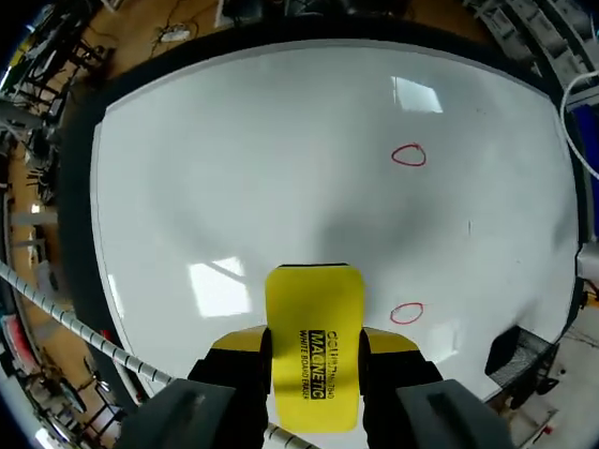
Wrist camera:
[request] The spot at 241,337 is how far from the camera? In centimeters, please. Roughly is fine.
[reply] around 9 centimeters
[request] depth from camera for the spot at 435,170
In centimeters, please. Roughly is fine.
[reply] around 20 centimeters
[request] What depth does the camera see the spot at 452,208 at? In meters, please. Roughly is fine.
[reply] around 0.20 meters
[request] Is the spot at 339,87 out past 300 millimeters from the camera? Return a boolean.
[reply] false
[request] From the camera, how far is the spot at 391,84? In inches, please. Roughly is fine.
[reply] around 8 inches
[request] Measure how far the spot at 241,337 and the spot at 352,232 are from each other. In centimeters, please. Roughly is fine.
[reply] around 14 centimeters
